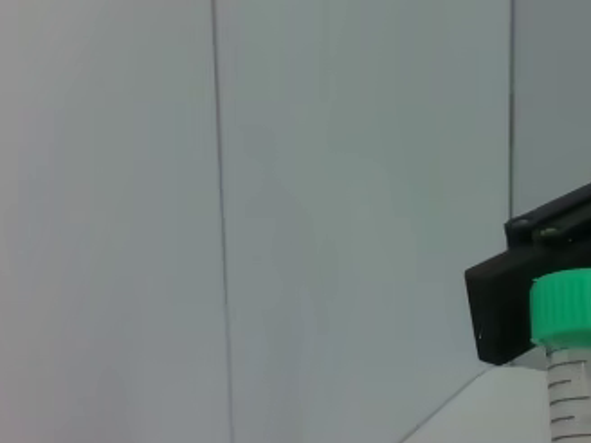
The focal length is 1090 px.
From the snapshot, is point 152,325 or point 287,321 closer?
point 152,325

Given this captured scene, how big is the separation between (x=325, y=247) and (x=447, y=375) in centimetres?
22.3

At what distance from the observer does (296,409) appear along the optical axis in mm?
610

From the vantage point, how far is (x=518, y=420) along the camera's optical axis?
30.45 inches

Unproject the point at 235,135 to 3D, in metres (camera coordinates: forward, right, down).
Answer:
(0.532, -0.029, -0.042)

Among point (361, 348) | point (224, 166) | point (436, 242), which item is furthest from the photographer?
point (436, 242)

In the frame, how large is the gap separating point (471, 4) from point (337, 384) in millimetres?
290

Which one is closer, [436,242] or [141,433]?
[141,433]

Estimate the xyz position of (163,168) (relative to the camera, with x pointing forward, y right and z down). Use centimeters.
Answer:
(48.7, -5.8, -2.4)

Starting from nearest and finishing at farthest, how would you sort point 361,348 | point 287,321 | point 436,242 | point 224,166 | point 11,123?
point 11,123, point 224,166, point 287,321, point 361,348, point 436,242

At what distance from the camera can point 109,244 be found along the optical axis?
461mm

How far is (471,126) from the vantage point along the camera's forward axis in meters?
0.786

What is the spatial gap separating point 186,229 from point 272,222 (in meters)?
0.075

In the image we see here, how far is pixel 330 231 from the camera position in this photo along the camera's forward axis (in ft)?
2.049

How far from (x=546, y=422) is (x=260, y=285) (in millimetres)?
301

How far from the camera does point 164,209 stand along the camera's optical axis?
19.34 inches

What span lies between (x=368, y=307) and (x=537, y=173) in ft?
0.818

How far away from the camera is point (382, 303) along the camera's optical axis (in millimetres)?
693

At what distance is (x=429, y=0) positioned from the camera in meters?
0.703

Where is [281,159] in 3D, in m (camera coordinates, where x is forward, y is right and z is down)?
(0.570, -0.007, -0.032)

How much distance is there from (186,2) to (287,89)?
96 millimetres

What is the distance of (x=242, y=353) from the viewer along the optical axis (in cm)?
55.7

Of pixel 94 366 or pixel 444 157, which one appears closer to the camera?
pixel 94 366
